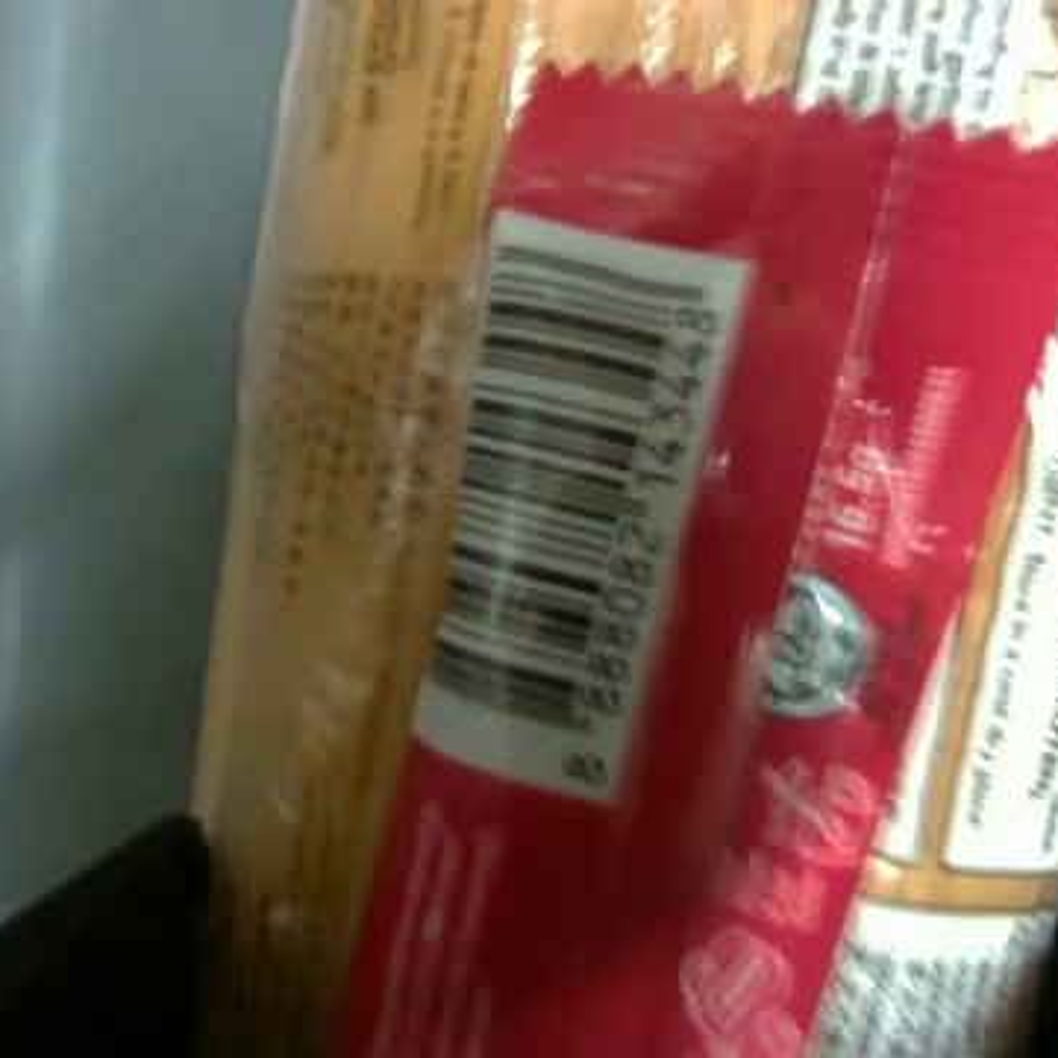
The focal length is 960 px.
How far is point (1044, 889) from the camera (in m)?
0.065
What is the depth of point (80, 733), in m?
0.103
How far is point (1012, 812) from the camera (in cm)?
6.2
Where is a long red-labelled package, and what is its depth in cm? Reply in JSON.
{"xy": [680, 289], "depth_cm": 5.2}
